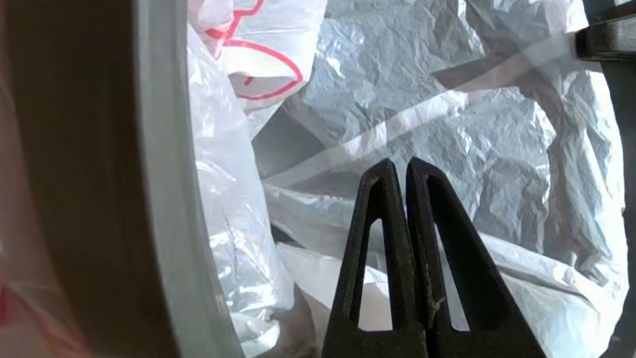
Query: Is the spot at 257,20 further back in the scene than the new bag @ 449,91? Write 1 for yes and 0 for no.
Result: 0
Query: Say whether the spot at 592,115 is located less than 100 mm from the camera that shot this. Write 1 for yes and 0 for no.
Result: 0
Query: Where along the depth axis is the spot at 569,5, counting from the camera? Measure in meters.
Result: 0.227
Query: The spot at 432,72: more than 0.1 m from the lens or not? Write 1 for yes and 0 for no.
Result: 1
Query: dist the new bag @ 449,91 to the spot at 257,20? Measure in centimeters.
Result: 10.3
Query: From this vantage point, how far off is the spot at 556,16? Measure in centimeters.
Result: 22.6
